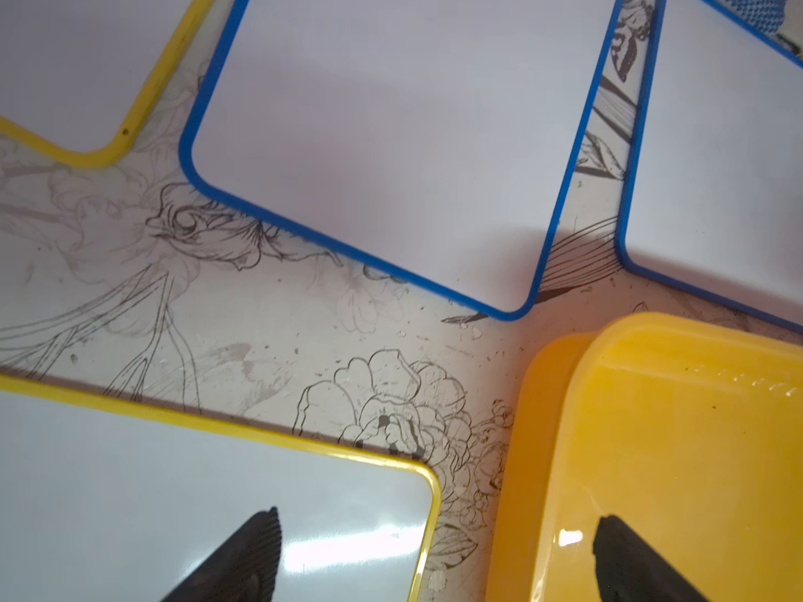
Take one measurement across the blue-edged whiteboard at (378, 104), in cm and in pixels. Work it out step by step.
Actual size ≈ 21.6 cm
Edge pixels: (214, 56), (574, 163)
Size in pixels = √((574 − 214)² + (163 − 56)²) = 376 px
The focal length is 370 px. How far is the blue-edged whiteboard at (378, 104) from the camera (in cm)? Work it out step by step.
Distance from the camera = focal length × actual size ÷ size in pixels = 370 × 21.6 ÷ 376 = 21.3 cm
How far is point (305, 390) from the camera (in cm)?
20.3
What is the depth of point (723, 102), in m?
0.293
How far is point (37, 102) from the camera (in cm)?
16.6
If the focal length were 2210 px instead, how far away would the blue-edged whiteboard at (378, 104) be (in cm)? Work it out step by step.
Distance from the camera = focal length × actual size ÷ size in pixels = 2210 × 21.6 ÷ 376 = 127.0 cm
